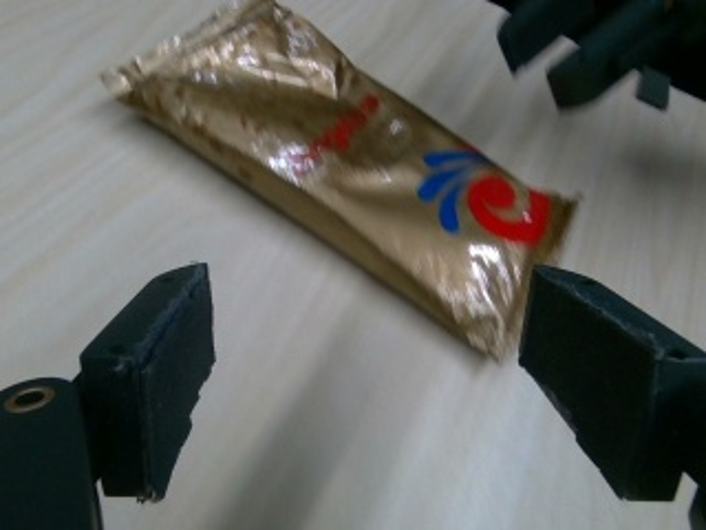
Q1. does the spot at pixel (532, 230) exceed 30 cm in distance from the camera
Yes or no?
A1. No

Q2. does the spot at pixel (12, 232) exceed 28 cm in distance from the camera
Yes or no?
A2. No

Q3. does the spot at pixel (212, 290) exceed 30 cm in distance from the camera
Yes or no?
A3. No

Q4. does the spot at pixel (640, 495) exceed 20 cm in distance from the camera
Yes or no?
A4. No

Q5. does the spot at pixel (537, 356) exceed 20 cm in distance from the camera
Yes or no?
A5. No

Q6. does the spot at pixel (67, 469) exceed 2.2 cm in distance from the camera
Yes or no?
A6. Yes

